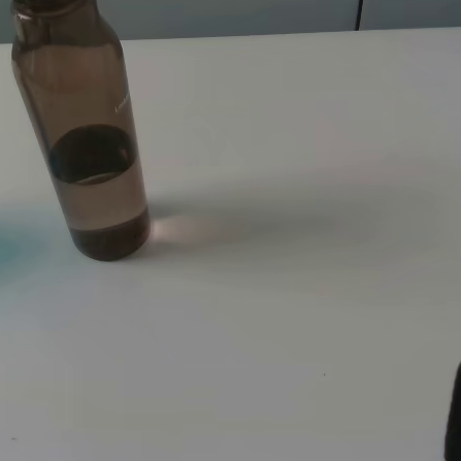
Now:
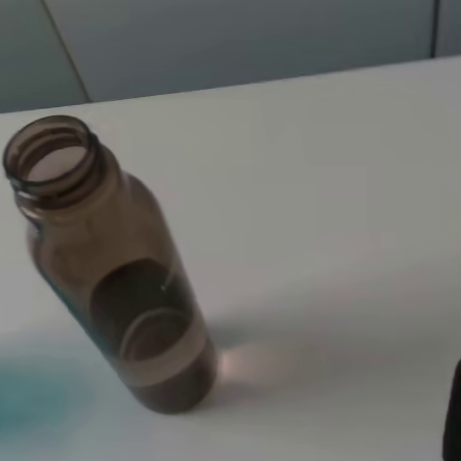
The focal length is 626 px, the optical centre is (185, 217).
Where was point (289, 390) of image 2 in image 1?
[207, 246]
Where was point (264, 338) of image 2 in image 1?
[190, 214]
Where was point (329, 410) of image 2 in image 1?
[238, 258]
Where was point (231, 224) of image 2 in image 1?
[169, 138]
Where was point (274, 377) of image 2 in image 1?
[196, 238]
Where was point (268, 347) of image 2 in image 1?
[193, 219]
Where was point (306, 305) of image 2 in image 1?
[226, 193]
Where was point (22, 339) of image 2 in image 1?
out of view
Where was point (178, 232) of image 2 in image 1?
hidden
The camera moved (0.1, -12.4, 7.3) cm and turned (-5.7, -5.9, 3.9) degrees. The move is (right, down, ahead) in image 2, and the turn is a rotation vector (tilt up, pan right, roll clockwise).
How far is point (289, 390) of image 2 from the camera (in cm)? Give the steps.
Match in image 1: (207, 246)
Lens distortion: small
Without the rotation = (207, 246) rotated by (5.7, 5.9, -3.9) degrees = (272, 180)
Shift in y = 180 - 390 = -210 px
Pixels from centre = 180 - 217 = -37 px
Depth = (focal length * move down - pixels from centre * move ahead) / shift = (626 * (-12.4) - (-37) * 7.3) / (-210) = (-7762.4 - (-270.1)) / (-210) = -7492.3 / (-210) = 35.7 cm
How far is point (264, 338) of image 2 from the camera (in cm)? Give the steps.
Match in image 1: (190, 214)
Lens distortion: small
Without the rotation = (190, 214) rotated by (5.7, 5.9, -3.9) degrees = (253, 149)
Shift in y = 149 - 338 = -189 px
Pixels from centre = 149 - 217 = -68 px
Depth = (focal length * move down - pixels from centre * move ahead) / shift = (626 * (-12.4) - (-68) * 7.3) / (-189) = (-7762.4 - (-496.4)) / (-189) = -7266 / (-189) = 38.4 cm
